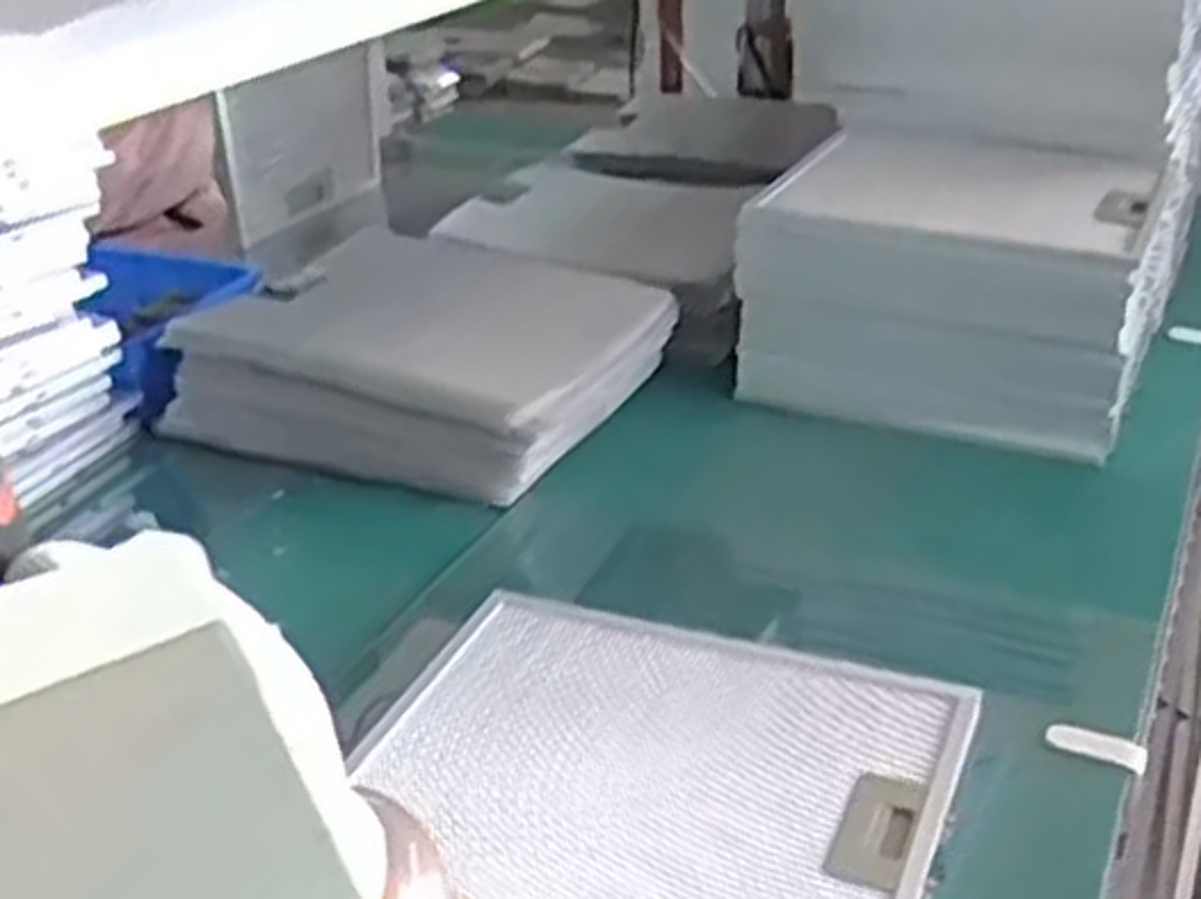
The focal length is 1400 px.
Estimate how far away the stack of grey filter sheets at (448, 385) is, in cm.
123.5
